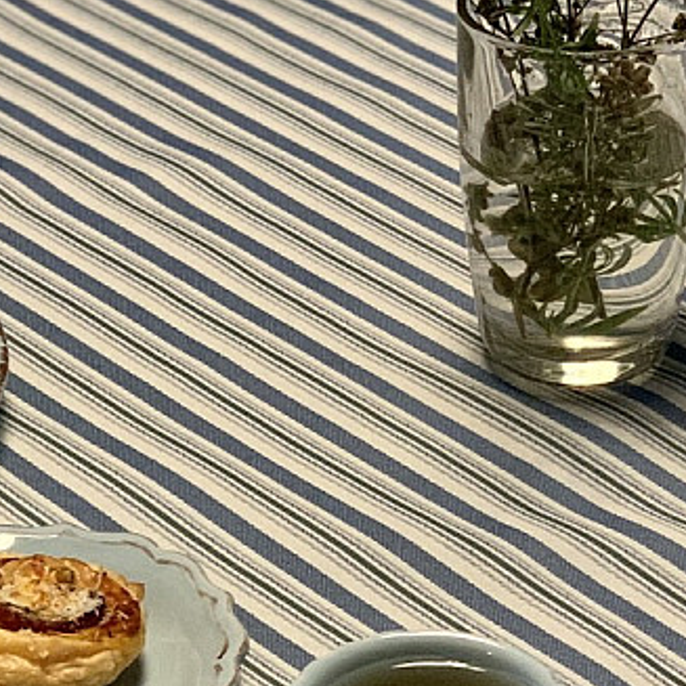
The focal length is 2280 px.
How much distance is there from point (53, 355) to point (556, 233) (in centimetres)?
27

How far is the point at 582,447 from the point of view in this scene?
1075mm

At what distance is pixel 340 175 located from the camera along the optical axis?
1316mm

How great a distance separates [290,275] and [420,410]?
149mm

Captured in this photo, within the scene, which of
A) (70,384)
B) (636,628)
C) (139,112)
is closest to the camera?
(636,628)

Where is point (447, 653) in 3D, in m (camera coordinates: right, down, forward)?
(0.04, 0.11, 0.81)

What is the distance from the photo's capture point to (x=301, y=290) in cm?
121

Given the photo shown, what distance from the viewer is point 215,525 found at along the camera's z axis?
103 cm

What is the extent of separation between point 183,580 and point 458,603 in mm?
121

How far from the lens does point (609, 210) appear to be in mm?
1054

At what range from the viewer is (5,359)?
3.55ft

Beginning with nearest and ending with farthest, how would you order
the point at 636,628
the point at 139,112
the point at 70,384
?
the point at 636,628
the point at 70,384
the point at 139,112

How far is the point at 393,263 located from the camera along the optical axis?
48.5 inches

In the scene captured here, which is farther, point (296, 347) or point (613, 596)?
point (296, 347)

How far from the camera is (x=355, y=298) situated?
120 centimetres

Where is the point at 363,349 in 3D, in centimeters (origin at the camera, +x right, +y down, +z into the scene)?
(1, 0, 116)

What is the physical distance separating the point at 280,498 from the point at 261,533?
1.1 inches

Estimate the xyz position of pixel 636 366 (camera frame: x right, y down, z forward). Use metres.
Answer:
(0.14, 0.01, 1.11)

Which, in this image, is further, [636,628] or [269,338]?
[269,338]

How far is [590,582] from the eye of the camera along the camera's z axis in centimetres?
98

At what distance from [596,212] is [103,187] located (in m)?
0.36

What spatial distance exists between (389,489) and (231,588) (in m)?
0.10
